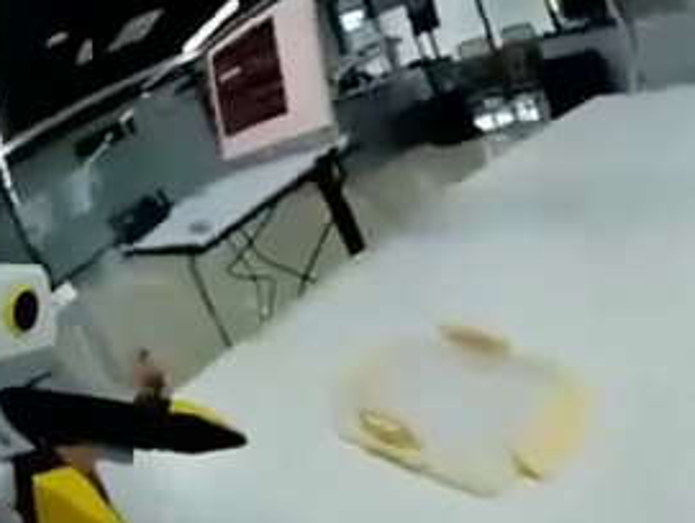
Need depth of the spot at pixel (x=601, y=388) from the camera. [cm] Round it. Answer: 32 centimeters
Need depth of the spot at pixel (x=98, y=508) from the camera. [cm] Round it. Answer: 18 centimeters
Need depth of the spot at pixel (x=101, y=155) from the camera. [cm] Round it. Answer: 505 centimeters
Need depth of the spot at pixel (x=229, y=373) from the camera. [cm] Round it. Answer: 60 centimeters
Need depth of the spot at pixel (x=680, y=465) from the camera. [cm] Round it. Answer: 23 centimeters
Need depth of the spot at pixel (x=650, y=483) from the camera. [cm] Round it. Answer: 23 centimeters
